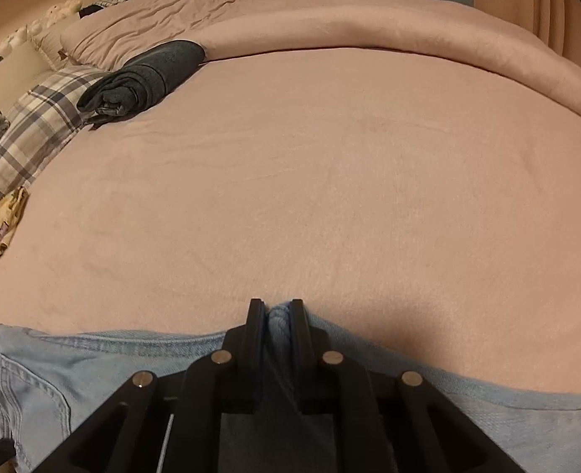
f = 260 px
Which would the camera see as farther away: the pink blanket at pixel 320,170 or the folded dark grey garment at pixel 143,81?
the folded dark grey garment

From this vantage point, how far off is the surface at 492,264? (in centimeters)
11.5 cm

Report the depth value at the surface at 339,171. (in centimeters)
17.5 cm

